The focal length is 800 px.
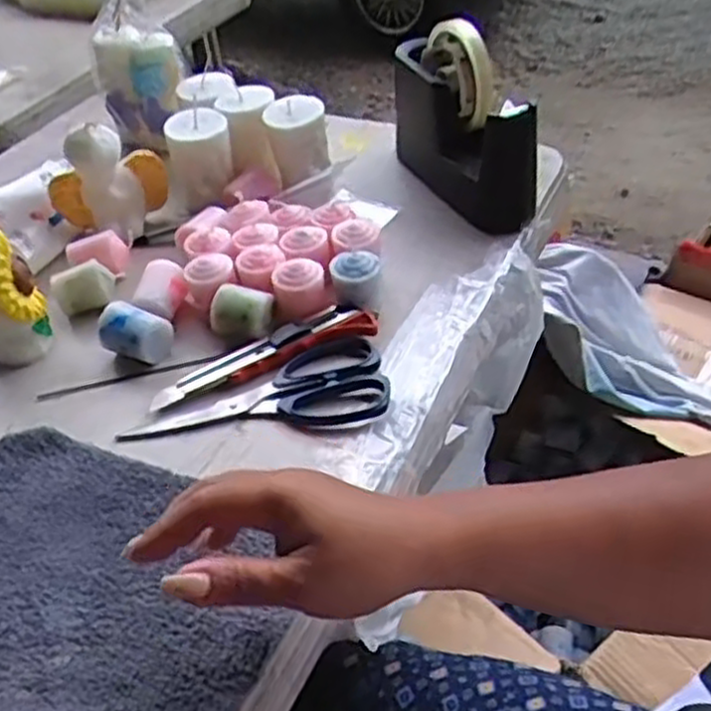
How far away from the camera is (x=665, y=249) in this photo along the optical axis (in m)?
1.902

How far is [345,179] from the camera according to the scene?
77.4cm

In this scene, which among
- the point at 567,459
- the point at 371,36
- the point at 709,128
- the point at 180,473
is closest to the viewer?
the point at 180,473

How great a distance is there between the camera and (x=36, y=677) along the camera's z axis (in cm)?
41.0

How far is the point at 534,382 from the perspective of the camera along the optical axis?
3.356ft

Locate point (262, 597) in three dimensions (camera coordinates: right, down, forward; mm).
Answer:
(-40, 102, 335)

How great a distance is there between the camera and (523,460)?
3.323 ft

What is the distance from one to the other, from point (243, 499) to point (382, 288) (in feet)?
1.028

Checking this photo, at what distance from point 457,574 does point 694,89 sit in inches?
102.22

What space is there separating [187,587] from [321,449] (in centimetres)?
18.8

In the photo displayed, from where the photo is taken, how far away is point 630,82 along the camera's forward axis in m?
2.573

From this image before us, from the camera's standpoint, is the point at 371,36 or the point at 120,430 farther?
the point at 371,36

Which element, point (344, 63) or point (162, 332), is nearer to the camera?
point (162, 332)

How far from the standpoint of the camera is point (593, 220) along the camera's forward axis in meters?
2.079

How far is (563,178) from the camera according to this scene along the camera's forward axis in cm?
75.0

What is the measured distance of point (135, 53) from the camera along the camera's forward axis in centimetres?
78.9

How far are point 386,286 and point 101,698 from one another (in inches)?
14.21

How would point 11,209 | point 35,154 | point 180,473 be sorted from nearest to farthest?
point 180,473 → point 11,209 → point 35,154

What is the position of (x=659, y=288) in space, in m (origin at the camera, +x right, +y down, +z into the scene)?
(0.502, -0.110, 1.311)

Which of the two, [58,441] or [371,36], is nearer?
[58,441]

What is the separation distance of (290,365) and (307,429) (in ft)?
0.189

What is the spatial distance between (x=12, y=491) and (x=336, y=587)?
0.273 meters

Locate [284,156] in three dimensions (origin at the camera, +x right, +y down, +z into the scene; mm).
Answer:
(-64, -181, 730)
